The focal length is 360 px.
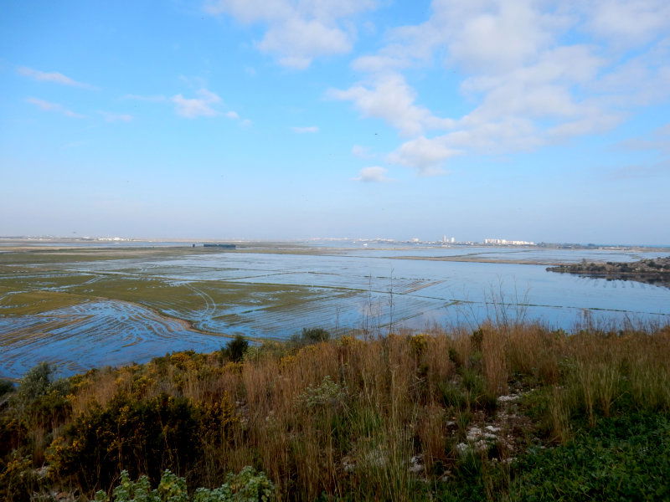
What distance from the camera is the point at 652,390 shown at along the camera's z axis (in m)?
3.48

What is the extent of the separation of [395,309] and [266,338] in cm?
871

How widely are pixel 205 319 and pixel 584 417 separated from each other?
61.0 feet

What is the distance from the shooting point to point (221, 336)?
16.1 metres

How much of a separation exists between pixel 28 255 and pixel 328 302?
231ft

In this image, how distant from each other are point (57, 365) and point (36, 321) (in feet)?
27.2

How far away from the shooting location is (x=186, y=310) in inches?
831

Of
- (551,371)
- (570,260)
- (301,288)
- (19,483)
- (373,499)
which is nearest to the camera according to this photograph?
(373,499)

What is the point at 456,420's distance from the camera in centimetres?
383

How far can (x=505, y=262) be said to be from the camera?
57594mm

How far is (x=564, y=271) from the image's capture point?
43.1 m

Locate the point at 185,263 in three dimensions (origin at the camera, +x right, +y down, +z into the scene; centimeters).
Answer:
(-2145, 186, 5100)

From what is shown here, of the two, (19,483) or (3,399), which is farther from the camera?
(3,399)

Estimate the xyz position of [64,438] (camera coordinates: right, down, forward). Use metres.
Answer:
(-3.40, 2.37, 4.48)

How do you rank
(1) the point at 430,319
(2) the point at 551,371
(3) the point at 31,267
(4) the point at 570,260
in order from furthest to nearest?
(4) the point at 570,260 → (3) the point at 31,267 → (1) the point at 430,319 → (2) the point at 551,371

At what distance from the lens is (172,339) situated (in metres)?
15.8

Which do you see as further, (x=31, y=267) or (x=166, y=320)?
(x=31, y=267)

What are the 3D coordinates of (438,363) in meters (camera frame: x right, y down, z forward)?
(1.66, 1.80, 5.69)

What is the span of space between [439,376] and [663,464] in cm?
317

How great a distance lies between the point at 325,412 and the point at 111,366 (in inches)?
436

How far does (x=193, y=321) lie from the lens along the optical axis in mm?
18812

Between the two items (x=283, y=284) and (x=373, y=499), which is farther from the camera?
(x=283, y=284)

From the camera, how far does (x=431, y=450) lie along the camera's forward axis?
3.18 metres
